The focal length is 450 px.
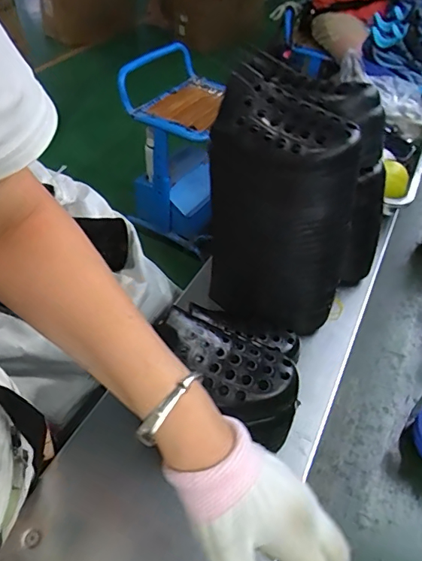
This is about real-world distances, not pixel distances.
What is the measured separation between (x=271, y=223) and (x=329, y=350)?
18.9 centimetres

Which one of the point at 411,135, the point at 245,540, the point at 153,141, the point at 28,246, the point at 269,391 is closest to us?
the point at 245,540

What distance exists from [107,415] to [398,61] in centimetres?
119.0

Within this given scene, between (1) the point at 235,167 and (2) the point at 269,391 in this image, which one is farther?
(1) the point at 235,167

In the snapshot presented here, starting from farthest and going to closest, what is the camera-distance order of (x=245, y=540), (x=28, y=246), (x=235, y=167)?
(x=235, y=167), (x=28, y=246), (x=245, y=540)

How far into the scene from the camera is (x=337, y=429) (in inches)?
21.06

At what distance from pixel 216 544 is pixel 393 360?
42.9 centimetres

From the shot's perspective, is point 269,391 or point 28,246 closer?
point 28,246

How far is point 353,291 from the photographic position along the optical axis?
0.67m

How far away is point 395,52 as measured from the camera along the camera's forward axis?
47.09 inches

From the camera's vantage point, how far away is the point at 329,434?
53.1 centimetres

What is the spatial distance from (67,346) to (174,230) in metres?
1.43

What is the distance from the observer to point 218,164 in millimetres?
517

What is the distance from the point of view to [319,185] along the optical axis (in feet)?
1.48

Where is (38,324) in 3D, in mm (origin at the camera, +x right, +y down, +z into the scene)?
(-118, 30, 313)

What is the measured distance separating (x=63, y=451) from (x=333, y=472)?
29.9 cm

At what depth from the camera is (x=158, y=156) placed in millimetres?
1505

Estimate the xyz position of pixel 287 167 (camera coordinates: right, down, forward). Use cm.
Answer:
(7.8, -11.6, 45.9)

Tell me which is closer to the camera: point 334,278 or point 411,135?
point 334,278

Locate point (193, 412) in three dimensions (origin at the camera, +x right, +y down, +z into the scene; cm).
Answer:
(-1.0, 8.1, 27.6)

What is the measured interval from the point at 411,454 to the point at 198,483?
0.38m

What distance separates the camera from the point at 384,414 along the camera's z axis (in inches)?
21.73

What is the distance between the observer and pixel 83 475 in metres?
0.49
